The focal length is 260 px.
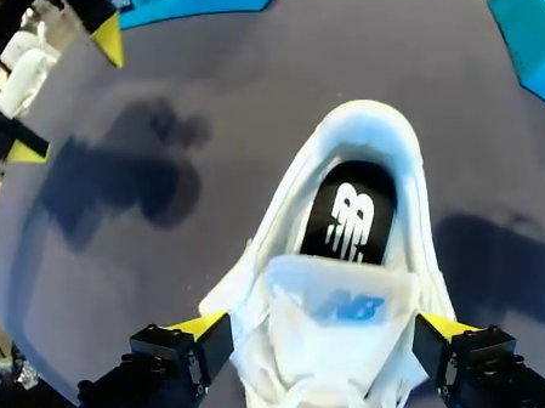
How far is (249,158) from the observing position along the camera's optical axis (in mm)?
238

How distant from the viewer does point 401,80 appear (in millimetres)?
238

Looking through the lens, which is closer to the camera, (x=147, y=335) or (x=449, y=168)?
(x=147, y=335)

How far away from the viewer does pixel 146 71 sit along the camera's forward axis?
299 mm

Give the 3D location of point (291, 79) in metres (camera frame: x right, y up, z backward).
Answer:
(0.016, 0.135, -0.255)

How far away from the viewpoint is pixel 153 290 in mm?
223

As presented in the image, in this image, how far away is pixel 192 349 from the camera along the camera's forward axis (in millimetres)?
72

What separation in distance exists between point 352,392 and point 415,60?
0.342 metres

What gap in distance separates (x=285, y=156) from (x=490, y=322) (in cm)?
26.7

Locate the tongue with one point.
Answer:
(338,295)

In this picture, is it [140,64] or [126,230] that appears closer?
[126,230]

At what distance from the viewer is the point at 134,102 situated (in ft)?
0.937

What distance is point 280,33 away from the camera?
27.8 cm

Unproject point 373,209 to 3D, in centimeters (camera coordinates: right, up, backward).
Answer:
(6.6, -0.3, -15.8)

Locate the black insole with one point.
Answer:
(346, 217)

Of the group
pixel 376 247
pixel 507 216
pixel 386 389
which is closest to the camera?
pixel 386 389

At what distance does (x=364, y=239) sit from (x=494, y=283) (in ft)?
0.548

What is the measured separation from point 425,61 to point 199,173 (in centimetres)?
29.5

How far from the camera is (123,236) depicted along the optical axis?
0.241 metres
